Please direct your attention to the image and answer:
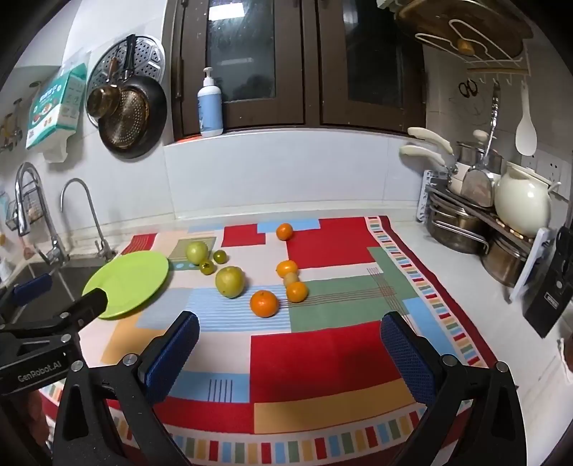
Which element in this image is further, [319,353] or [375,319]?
[375,319]

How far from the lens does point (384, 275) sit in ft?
1.29

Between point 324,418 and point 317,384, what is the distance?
45 mm

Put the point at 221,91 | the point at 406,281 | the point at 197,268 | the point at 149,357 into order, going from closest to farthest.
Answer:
the point at 149,357, the point at 406,281, the point at 197,268, the point at 221,91

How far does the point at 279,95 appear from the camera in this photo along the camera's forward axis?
490 mm

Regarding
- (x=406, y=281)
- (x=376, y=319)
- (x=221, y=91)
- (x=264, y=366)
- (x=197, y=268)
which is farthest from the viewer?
(x=221, y=91)

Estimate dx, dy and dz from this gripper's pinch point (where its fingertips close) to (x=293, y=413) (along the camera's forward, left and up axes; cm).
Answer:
(5.9, -0.3, -14.3)

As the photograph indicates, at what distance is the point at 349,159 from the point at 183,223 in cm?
47.8

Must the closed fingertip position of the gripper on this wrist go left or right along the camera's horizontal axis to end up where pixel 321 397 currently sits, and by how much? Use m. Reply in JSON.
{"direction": "right", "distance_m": 0.034}

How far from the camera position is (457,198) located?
16.77 inches

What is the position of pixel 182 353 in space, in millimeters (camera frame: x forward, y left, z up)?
(86, 50, -50)

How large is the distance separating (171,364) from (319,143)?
1.779 ft

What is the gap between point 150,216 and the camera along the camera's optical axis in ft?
1.80

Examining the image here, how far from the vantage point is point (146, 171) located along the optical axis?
48.2cm

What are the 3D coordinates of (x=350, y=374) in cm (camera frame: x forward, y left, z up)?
(22.9, -7.3, -15.4)

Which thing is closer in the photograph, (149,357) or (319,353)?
(149,357)

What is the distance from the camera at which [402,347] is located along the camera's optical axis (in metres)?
0.08

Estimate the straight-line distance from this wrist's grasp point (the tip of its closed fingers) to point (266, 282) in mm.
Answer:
266

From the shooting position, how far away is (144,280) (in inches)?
14.88

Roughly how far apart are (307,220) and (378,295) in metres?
0.29

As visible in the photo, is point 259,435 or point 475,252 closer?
point 259,435

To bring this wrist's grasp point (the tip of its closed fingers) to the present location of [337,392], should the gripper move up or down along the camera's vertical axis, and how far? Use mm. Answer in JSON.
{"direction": "down", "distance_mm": 130}

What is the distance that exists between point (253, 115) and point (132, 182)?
0.39m

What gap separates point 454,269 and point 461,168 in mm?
256

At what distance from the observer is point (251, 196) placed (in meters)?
0.56

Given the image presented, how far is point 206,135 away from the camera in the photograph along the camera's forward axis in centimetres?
47.5

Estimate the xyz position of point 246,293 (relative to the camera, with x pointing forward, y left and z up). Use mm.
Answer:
(364, 74, -80)
